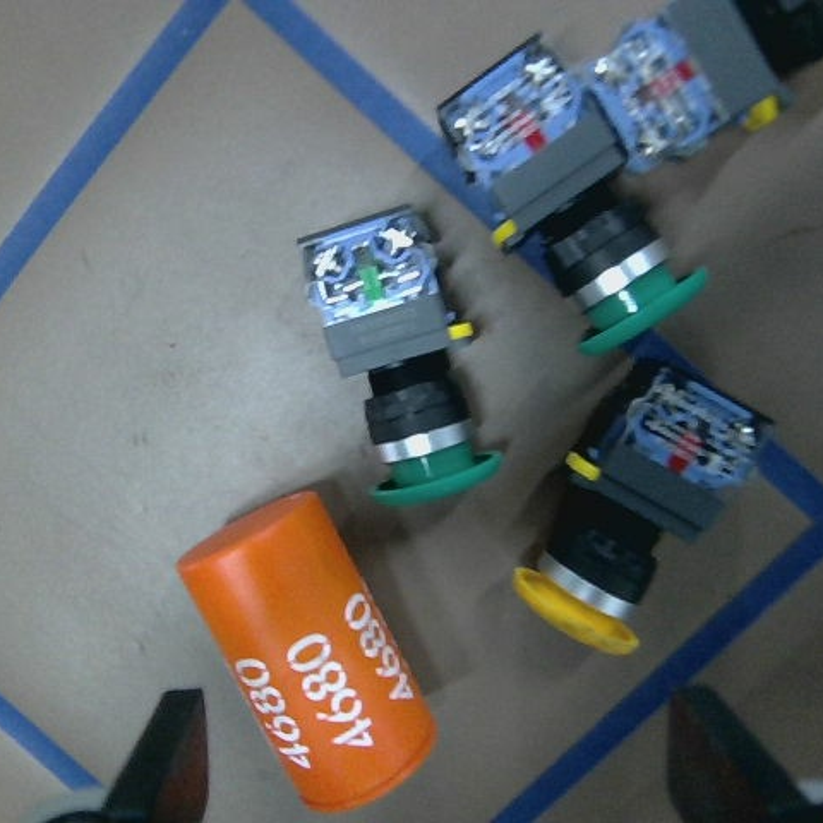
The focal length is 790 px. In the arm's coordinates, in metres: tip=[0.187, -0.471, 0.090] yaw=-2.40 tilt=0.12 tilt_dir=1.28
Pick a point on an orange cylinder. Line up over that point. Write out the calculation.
Orange cylinder: pixel (278, 590)
Spot straight below the gripper: (448, 550)
Offset right in the image ≈ -0.045 m
Offset up in the image ≈ 0.003 m
Image right, in the arm's axes = (cos(yaw), sin(yaw)) = (cos(-2.40), sin(-2.40)) = (-0.737, -0.675)
Image up, in the arm's axes = (-sin(yaw), cos(yaw)) = (0.675, -0.737)
Move = offset right * image right + offset up * image up = -0.045 * (-0.737, -0.675) + 0.003 * (0.675, -0.737) = (0.035, 0.028) m
New position = tip + move = (0.187, -0.471) + (0.035, 0.028) = (0.222, -0.443) m
Distance to move = sqrt(0.035^2 + 0.028^2) = 0.045 m
Lined up before the move (within 0.02 m)? 0.045 >= 0.02, so no
